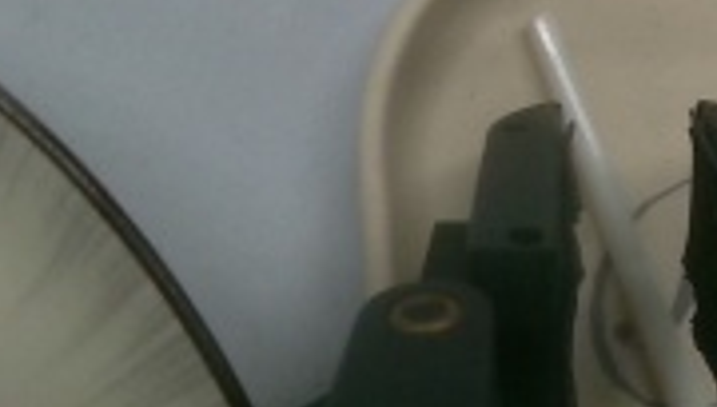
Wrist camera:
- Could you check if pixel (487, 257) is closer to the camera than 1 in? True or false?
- False.
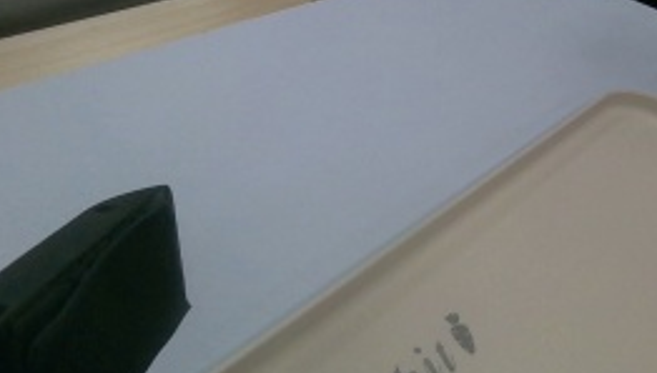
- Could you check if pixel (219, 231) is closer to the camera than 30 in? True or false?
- True.
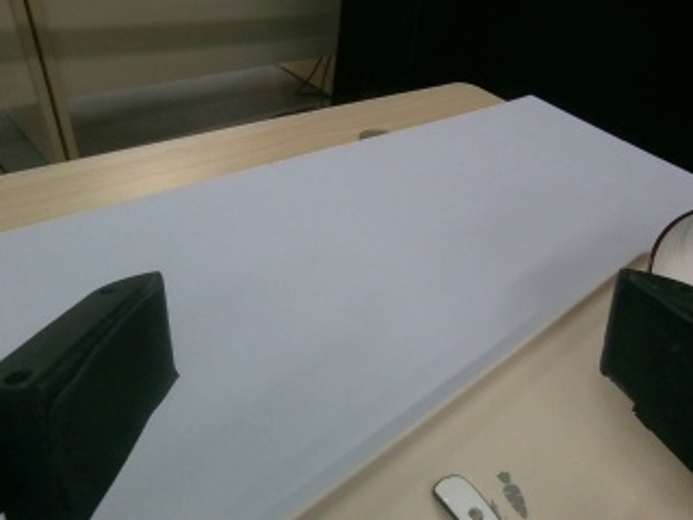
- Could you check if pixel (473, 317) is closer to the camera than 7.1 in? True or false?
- False.
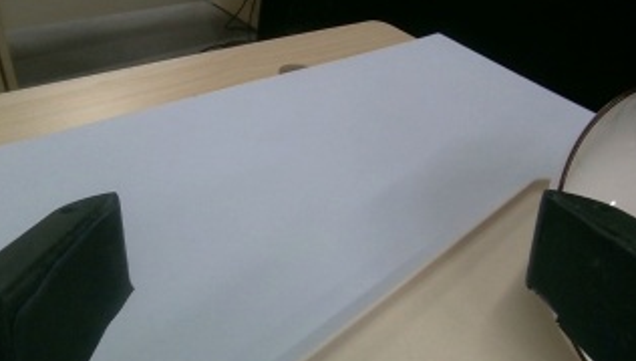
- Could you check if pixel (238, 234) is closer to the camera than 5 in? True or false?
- False.
